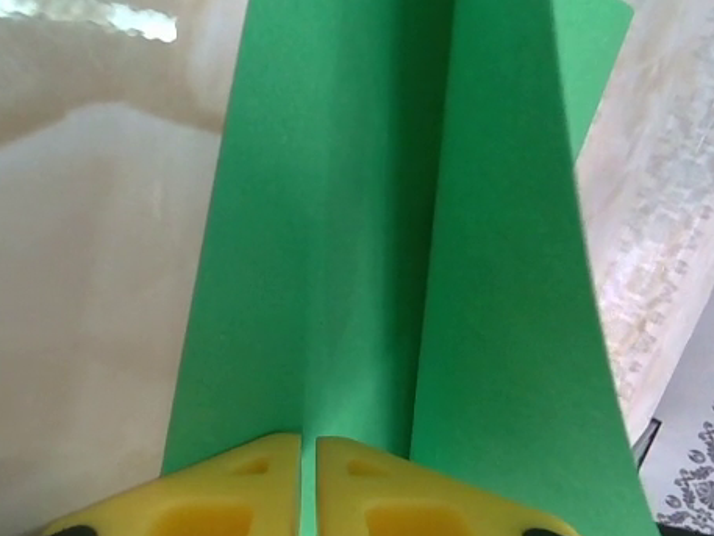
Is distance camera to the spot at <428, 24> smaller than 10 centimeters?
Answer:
Yes.
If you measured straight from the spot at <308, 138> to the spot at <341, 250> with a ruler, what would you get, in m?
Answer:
0.019 meters.
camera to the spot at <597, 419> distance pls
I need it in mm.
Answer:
91 millimeters.
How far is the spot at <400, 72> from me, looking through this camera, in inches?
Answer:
3.2 inches.
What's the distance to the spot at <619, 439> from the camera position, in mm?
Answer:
91 millimeters.
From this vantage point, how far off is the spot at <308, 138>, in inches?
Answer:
2.8 inches.
